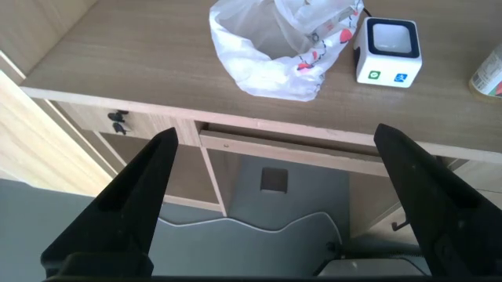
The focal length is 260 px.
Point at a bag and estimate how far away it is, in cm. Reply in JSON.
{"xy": [281, 38], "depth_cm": 53.6}
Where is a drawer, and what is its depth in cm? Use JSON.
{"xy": [143, 124], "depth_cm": 53.7}
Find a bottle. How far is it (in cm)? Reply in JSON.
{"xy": [485, 82], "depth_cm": 44.6}
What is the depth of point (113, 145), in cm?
70.4
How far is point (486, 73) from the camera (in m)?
0.44
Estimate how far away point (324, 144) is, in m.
0.53
